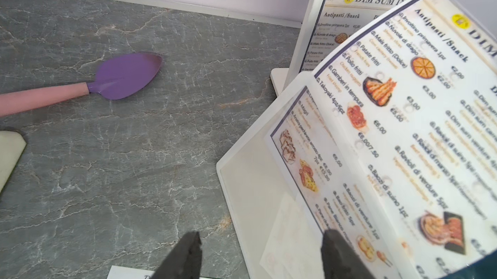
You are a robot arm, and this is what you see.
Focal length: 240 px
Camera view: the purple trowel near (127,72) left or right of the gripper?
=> Left!
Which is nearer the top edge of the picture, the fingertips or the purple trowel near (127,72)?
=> The purple trowel near (127,72) is nearer the top of the picture than the fingertips.
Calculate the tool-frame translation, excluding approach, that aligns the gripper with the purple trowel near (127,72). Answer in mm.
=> It's 206 mm left and 28 mm down.
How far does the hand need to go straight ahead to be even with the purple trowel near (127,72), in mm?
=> I'd say 299 mm.
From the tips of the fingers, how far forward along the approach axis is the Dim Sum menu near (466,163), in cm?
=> Around 5.3 cm forward.
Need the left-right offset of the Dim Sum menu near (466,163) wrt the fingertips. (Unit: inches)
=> About 5.1 in right.
